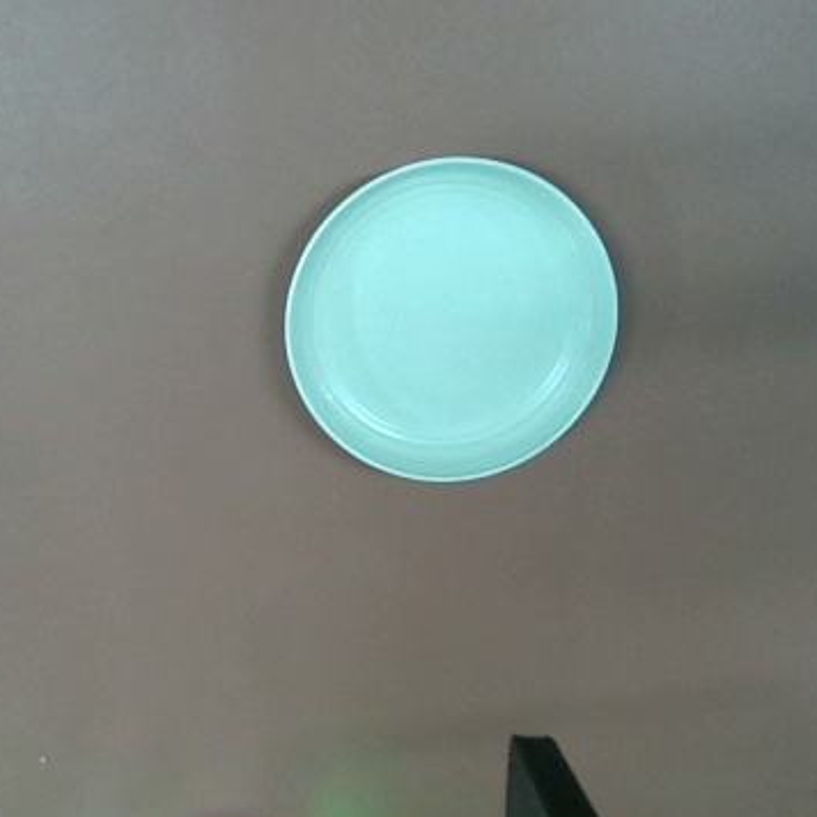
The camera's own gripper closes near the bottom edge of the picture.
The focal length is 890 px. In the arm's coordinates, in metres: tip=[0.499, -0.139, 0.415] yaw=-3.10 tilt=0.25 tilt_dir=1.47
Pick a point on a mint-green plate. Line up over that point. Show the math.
Mint-green plate: pixel (450, 304)
Spot straight below the gripper: (308, 331)
Gap right in the image ~ 0.089 m
Gap up in the image ~ 0.014 m
Image right, in the arm's axes = (cos(yaw), sin(yaw)) = (cos(-3.10), sin(-3.10)) = (-0.999, -0.042)
Image up, in the arm's axes = (-sin(yaw), cos(yaw)) = (0.042, -0.999)
Move = gap right * image right + gap up * image up = 0.089 * (-0.999, -0.042) + 0.014 * (0.042, -0.999) = (-0.088, -0.018) m
New position = tip + move = (0.499, -0.139) + (-0.088, -0.018) = (0.411, -0.157) m
Distance to move = sqrt((-0.088)**2 + (-0.018)**2) = 0.090 m
Already lined up (within 0.02 m)? 0.090 >= 0.02, so no
